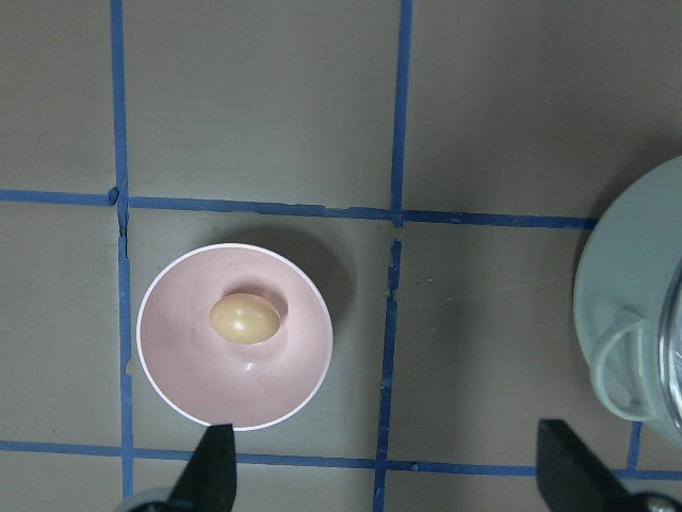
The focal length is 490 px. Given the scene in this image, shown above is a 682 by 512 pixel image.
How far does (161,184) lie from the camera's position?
1.405 ft

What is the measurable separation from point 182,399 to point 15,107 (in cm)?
28.4

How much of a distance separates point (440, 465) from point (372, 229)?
9.25 inches

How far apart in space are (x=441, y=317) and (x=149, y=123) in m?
0.31

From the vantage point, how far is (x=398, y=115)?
0.42 metres

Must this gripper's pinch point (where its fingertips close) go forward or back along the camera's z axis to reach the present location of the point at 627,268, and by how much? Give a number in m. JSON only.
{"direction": "forward", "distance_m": 0.196}

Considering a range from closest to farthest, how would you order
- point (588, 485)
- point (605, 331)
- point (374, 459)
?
point (588, 485)
point (605, 331)
point (374, 459)

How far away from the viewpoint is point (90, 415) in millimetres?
462

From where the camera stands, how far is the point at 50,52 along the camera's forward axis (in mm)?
411

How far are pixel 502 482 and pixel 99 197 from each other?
1.492 feet

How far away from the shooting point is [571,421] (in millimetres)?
465

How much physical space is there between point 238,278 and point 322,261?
0.07 meters

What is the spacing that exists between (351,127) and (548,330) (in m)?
0.25

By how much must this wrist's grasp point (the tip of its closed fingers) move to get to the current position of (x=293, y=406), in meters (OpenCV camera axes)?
(-0.052, 0.060, 0.230)

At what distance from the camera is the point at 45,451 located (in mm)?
467

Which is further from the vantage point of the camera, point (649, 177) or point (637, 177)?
point (637, 177)

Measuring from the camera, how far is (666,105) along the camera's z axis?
0.42m

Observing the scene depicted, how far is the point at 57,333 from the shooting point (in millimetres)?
449

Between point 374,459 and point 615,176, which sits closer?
point 615,176

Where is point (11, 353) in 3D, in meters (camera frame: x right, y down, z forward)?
(-0.305, 0.088, 0.452)

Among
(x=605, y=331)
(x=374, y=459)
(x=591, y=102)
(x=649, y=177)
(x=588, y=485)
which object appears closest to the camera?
(x=588, y=485)

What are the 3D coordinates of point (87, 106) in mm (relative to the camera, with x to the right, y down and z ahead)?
(-217, -128, 417)

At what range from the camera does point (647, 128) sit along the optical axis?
422 millimetres

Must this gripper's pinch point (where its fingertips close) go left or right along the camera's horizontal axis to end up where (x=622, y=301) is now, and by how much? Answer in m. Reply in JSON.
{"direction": "right", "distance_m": 0.187}

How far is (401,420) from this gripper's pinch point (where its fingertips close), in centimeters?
32.1

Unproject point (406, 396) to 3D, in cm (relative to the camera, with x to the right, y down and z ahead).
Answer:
(5.8, 12.9, 46.1)

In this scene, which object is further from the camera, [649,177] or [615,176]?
[615,176]
